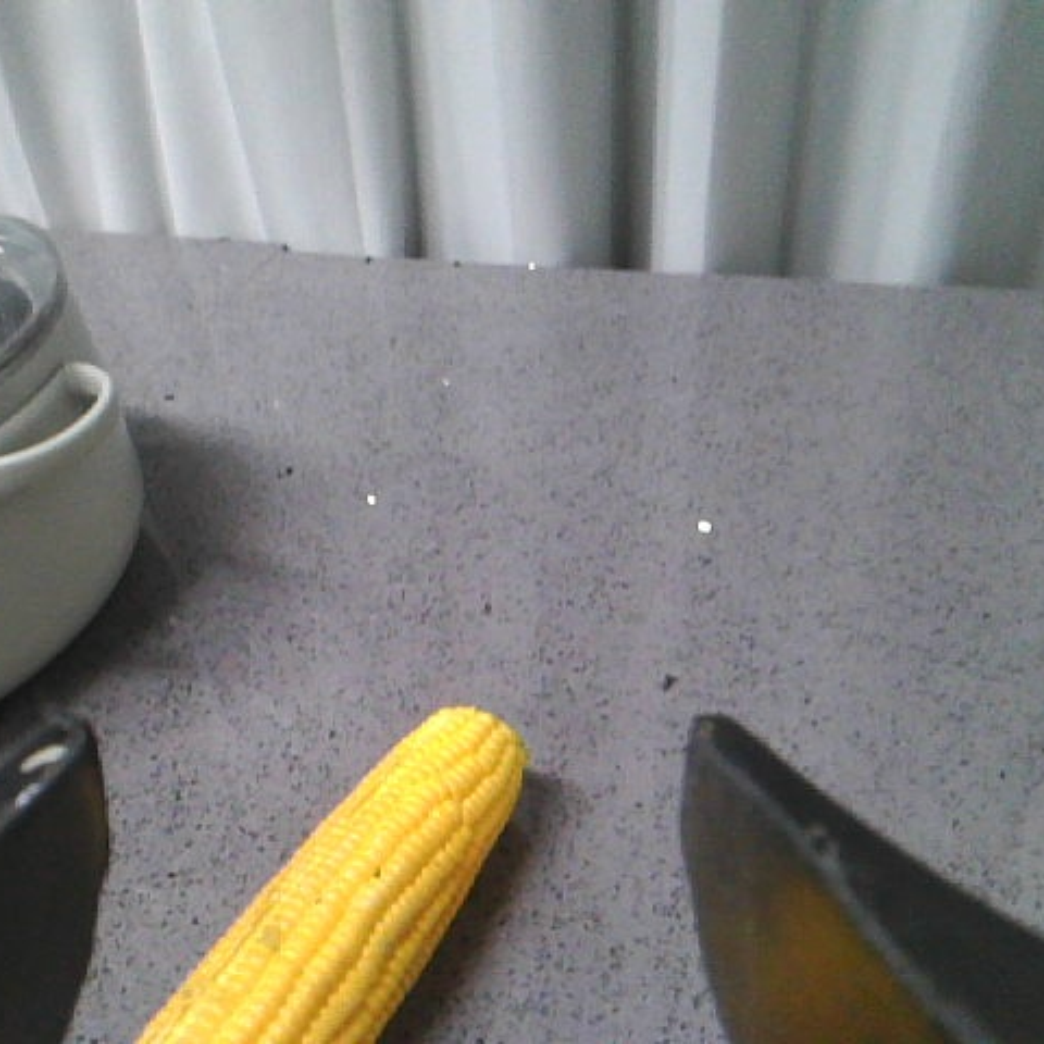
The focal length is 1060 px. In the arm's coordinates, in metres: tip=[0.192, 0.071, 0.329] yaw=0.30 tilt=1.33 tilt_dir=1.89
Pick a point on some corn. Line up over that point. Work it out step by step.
Corn: at (327, 951)
Where the gripper would land: below the picture
Gap right in the picture ≈ -0.034 m
Gap up in the picture ≈ 0.085 m
Picture right, in the arm's axes = (cos(yaw), sin(yaw)) = (cos(0.30), sin(0.30)) = (0.955, 0.296)
Picture up, in the arm's axes = (-sin(yaw), cos(yaw)) = (-0.296, 0.955)
Move = gap right × picture right + gap up × picture up = -0.034 × (0.955, 0.296) + 0.085 × (-0.296, 0.955) = (-0.058, 0.071) m
New position = tip + move = (0.192, 0.071) + (-0.058, 0.071) = (0.134, 0.142) m
Length of the move = √((-0.058)² + 0.071²) = 0.092 m
Lined up before moving (within 0.02 m)? 0.092 ≥ 0.02, so no
